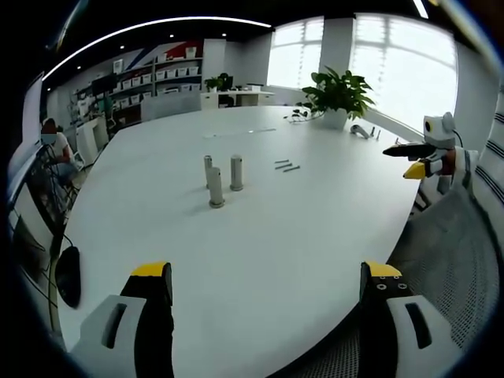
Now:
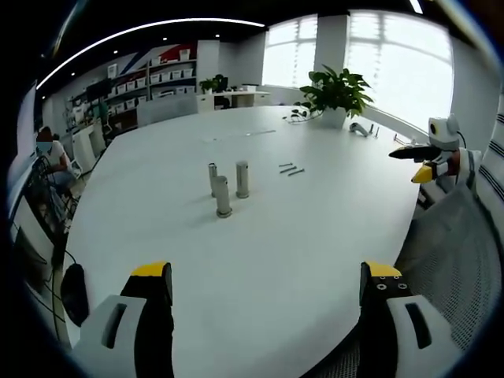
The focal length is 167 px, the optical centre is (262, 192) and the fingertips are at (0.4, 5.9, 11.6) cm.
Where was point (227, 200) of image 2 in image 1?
[220, 192]
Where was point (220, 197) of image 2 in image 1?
[213, 188]
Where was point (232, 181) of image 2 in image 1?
[227, 174]
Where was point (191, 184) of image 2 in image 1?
[188, 177]
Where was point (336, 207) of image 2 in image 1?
[331, 204]
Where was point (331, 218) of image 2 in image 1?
[324, 214]
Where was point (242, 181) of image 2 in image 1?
[236, 174]
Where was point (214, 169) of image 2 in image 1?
[209, 161]
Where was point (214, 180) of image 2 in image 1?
[208, 172]
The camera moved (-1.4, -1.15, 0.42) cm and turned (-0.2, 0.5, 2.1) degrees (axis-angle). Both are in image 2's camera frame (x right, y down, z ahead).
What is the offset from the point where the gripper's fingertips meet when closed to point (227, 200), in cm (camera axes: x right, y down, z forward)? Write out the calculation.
Same point in image 1: (220, 192)
Lens distortion: small
With the camera's turn undone = (220, 192) rotated by (0.2, -0.5, -2.1) degrees = (218, 193)
Parallax in x = 218 - 227 = -9 px, too small to triangulate
Depth by eye ≈ 24.9 cm
Right of the camera = (x - centre x) × depth / focal length = (227 - 262) × 24.9 / 167 = -5.2 cm
Down from the camera = (y - centre y) × depth / focal length = (200 - 192) × 24.9 / 167 = 1.2 cm
Offset = (right, down, depth) - fingertips = (-5.2, 1.2, 24.9) - (0.4, 5.9, 11.6) = (-5.6, -4.7, 13.3) cm
If I closed now, would that point be between the fingertips? no
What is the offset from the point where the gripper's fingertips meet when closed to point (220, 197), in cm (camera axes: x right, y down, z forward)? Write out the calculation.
Same point in image 1: (213, 188)
Lens distortion: small
With the camera's turn undone = (213, 188) rotated by (0.2, -0.5, -2.1) degrees = (211, 189)
Parallax in x = 211 - 220 = -9 px, too small to triangulate
Depth by eye ≈ 23.9 cm
Right of the camera ≈ -6.2 cm
Down from the camera ≈ 0.7 cm
Offset = (right, down, depth) - fingertips = (-6.2, 0.7, 23.9) - (0.4, 5.9, 11.6) = (-6.6, -5.2, 12.3) cm
If I closed now, would that point be between the fingertips? no
